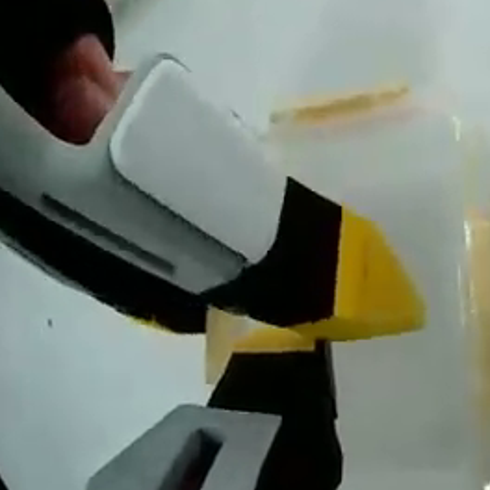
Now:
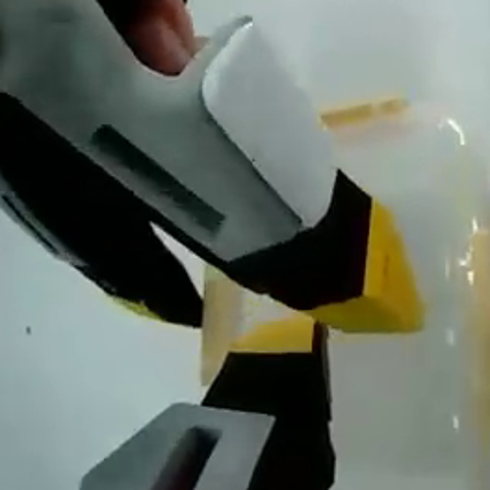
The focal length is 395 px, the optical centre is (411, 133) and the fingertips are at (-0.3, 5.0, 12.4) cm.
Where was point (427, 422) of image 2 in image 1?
[430, 420]
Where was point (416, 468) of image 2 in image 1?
[419, 466]
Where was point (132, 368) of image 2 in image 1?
[144, 366]
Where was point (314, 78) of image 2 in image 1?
[318, 67]
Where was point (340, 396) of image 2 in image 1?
[344, 395]
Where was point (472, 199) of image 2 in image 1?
[473, 194]
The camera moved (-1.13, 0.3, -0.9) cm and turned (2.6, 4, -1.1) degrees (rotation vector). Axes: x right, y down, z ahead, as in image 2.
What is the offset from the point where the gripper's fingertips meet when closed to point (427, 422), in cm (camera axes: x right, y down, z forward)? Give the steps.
Same point in image 1: (430, 420)
Lens distortion: significant, but it mostly cancels in the depth
Without the rotation = (430, 420) rotated by (-2.6, -4, 1.1) degrees = (397, 448)
Shift in x = 397 - 427 = -30 px
Pixels from centre = 397 - 411 = -14 px
Depth = (focal length * move right - pixels from centre * move ahead) / shift = (395 * (-1.13) - (-14) * (-0.9)) / (-30) = (-446.35 - 12.6) / (-30) = -458.95 / (-30) = 15.3 cm
Right of the camera ≈ 0.8 cm
Down from the camera ≈ 13.9 cm
Offset = (right, down, depth) - fingertips = (0.8, 13.9, 15.3) - (-0.3, 5.0, 12.4) = (1.1, 8.9, 2.9) cm
Between the fingers? no
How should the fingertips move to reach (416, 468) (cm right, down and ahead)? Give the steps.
Same point in image 1: (419, 466)
Lens distortion: significant, but it mostly cancels in the depth
Without the rotation = (419, 466) rotated by (-2.6, -4, 1.1) degrees = (384, 498)
Shift in x = 384 - 416 = -32 px
Pixels from centre = 384 - 411 = -27 px
Depth = (focal length * move right - pixels from centre * move ahead) / shift = (395 * (-1.13) - (-27) * (-0.9)) / (-32) = (-446.35 - 24.3) / (-32) = -470.65 / (-32) = 14.7 cm
Right of the camera ≈ 0.3 cm
Down from the camera ≈ 17.1 cm
Offset = (right, down, depth) - fingertips = (0.3, 17.1, 14.7) - (-0.3, 5.0, 12.4) = (0.6, 12.1, 2.3) cm
Between the fingers? no
